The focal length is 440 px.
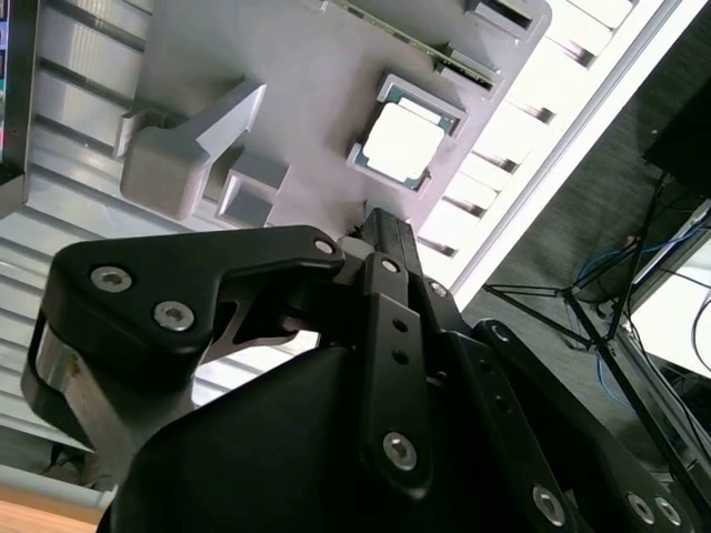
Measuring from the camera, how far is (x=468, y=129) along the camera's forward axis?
0.294m

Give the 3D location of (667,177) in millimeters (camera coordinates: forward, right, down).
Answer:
(1143, 823, -229)

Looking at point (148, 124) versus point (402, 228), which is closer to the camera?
point (402, 228)

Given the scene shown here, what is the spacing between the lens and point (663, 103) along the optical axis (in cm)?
106.5

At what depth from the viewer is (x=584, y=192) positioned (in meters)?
1.207

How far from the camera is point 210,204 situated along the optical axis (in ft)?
1.103

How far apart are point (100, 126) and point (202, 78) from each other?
0.087 metres

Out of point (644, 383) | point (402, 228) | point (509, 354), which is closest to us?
point (509, 354)

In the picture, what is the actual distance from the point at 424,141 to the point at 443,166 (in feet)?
0.105

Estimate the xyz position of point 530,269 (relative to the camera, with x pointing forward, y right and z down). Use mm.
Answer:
(1350, 543, 15)

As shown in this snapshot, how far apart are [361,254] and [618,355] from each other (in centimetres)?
117.4

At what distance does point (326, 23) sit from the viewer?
263mm

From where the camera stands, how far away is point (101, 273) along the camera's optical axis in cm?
7.3

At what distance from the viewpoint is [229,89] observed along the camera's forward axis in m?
0.286

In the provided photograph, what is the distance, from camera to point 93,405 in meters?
0.070

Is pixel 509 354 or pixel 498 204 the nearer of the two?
pixel 509 354

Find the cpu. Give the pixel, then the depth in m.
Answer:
(402, 146), 0.285 m

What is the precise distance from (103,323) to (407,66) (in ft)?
0.840
